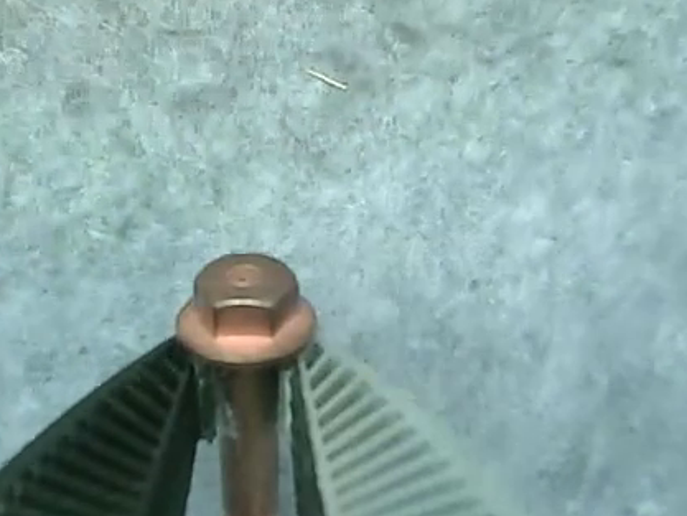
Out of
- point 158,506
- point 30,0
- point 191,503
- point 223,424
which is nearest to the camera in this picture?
point 158,506

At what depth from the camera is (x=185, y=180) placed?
15.1 cm

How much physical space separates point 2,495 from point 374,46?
10.2 centimetres

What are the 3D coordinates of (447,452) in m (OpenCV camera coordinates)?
(0.013, 0.024, 0.095)

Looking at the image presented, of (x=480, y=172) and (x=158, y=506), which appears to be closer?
(x=158, y=506)

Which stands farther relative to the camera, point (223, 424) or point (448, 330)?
point (448, 330)

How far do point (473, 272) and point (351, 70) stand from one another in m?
0.048

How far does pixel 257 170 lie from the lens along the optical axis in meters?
0.150

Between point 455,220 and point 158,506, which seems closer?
point 158,506

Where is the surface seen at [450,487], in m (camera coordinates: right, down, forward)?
(0.012, 0.027, 0.090)

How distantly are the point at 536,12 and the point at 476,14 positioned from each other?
11 mm

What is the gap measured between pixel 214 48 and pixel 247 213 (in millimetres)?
34

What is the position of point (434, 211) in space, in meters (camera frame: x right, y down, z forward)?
(0.018, -0.009, 0.153)

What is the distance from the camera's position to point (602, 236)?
15.5 centimetres

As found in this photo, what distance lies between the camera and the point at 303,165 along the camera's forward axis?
0.493 feet

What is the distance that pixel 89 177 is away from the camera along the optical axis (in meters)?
0.150

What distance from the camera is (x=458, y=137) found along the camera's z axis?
14.9 centimetres

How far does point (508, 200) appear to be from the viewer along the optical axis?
0.502 feet

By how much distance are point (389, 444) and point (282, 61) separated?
0.263 feet

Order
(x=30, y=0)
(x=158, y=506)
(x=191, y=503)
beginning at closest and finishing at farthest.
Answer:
(x=158, y=506)
(x=30, y=0)
(x=191, y=503)

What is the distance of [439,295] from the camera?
158 mm

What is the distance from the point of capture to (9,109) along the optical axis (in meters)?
0.146

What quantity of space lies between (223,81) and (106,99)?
0.080ft
